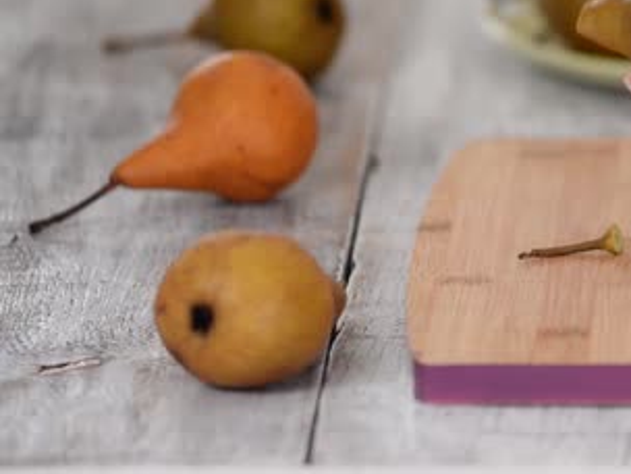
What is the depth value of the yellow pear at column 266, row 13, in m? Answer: 1.456 m
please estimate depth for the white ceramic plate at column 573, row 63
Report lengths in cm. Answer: 146.4 cm
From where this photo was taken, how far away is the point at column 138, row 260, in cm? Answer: 130.3 cm
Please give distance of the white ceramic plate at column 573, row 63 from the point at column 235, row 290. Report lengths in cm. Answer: 34.9 cm
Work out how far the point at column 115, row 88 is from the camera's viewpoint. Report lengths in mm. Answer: 1494 mm
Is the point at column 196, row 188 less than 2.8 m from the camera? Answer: yes
